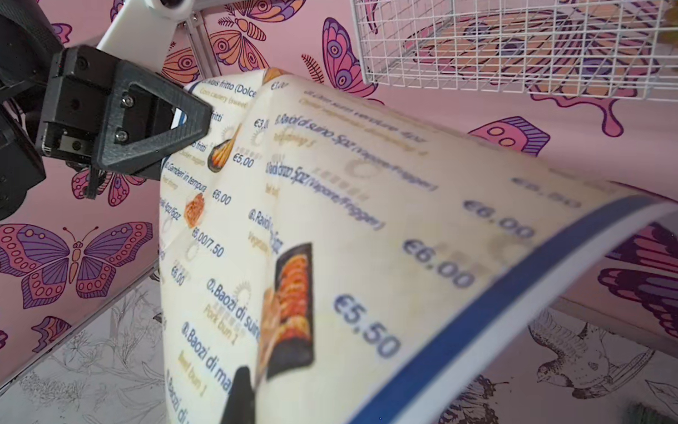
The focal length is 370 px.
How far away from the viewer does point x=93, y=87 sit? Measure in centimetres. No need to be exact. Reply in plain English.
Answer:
From the lens, point x=93, y=87 is about 20 cm away.
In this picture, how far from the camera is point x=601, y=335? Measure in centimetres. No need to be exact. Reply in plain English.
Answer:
The camera sees point x=601, y=335 at a depth of 50 cm.
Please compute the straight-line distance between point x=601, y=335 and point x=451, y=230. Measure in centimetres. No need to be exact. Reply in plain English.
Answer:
A straight line from point x=601, y=335 to point x=451, y=230 would be 51 cm long.
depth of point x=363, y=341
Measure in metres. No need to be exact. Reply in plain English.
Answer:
From where the picture was taken, point x=363, y=341 is about 0.07 m away.
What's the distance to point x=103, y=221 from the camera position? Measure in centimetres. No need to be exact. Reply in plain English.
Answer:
The range from the camera to point x=103, y=221 is 66 cm.
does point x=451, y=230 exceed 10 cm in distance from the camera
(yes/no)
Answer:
no
